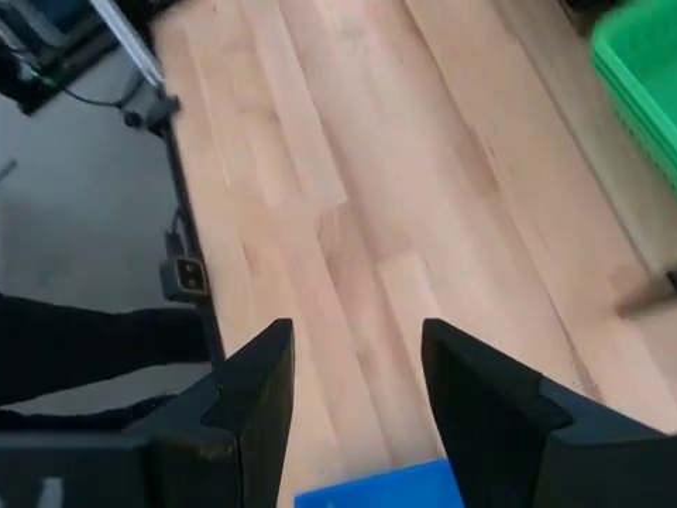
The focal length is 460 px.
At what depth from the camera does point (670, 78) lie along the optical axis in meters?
0.25

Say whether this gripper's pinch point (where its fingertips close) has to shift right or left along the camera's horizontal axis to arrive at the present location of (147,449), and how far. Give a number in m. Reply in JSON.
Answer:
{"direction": "left", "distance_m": 0.021}

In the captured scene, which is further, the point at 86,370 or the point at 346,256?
the point at 86,370

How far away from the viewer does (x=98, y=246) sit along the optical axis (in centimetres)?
190.4

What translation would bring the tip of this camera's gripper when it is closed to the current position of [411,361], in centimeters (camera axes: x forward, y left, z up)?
(32.6, -6.2, -8.3)

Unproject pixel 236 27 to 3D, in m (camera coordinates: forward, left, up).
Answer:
(0.618, 0.140, 0.309)

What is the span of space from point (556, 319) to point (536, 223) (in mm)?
86

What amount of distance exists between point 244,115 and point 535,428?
22.57 inches

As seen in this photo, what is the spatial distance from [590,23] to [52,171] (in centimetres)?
239.2

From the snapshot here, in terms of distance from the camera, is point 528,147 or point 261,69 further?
point 261,69

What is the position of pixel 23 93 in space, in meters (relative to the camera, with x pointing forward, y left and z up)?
(0.758, 0.541, 0.275)

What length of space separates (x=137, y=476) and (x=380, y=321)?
42.8 cm

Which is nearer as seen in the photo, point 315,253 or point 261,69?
point 315,253

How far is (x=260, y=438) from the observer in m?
0.07

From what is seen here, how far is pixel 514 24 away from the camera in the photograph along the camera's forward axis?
46.1 cm

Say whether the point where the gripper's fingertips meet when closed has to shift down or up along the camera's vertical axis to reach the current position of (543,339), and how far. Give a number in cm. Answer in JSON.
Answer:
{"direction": "down", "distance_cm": 5.4}

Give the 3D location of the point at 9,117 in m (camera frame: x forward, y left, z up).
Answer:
(2.441, 1.823, 0.753)

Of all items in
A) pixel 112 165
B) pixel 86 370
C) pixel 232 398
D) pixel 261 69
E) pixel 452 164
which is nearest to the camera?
pixel 232 398

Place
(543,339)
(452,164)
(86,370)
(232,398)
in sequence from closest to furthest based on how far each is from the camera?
(232,398) < (543,339) < (452,164) < (86,370)

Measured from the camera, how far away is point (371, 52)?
0.52 meters

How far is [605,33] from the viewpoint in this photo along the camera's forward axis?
0.21m

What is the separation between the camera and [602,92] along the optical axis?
41.5cm

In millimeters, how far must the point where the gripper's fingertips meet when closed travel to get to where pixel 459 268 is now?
342

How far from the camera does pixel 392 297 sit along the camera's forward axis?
0.45 m

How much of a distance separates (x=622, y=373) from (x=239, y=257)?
0.40 metres

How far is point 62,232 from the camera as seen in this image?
6.649 feet

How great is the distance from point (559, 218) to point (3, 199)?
2723 mm
